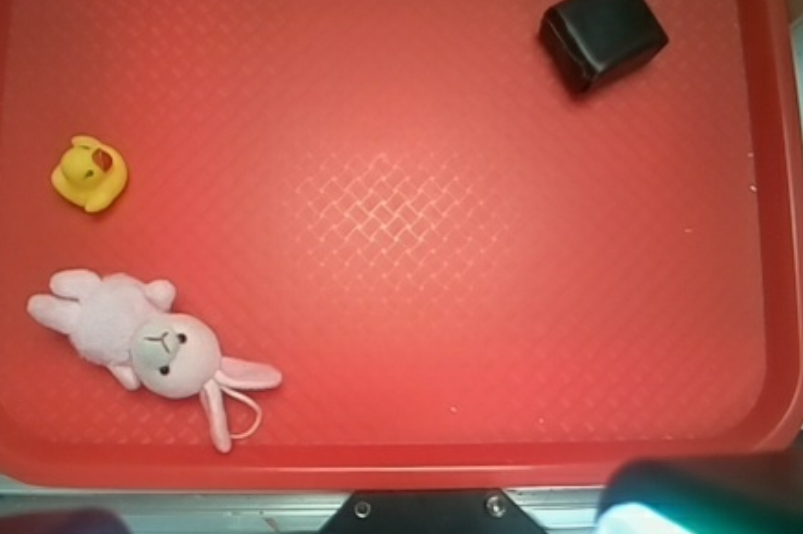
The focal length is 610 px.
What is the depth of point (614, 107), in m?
0.297
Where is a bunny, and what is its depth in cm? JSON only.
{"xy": [148, 347], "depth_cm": 25.1}
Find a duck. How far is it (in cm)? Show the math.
Location: (89, 172)
Opposite edges: (61, 156), (120, 193)
Size in pixels = sqrt((120 - 61)**2 + (193 - 156)**2) = 70 px
Actual size ~ 2.9 cm
Depth = focal length * actual size / size in pixels = 610 * 2.9 / 70 = 25.3 cm
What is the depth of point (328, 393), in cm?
28.3
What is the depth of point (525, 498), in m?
0.280
